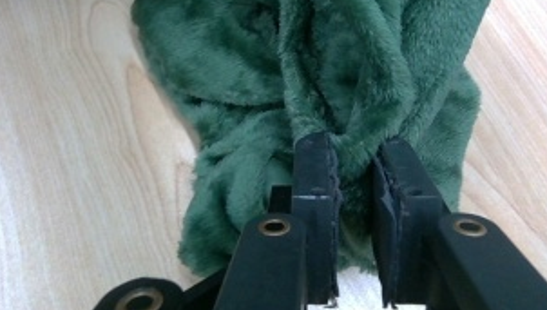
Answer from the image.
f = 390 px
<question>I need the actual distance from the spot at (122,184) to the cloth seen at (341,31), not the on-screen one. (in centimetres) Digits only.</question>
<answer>11.5</answer>
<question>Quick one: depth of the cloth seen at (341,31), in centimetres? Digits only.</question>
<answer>10.6</answer>
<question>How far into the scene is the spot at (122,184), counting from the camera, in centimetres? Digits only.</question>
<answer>17.3</answer>
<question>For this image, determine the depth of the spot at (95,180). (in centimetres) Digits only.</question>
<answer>17.3</answer>
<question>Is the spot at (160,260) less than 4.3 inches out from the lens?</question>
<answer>No</answer>
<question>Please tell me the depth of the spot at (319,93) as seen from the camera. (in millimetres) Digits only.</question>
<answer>117</answer>
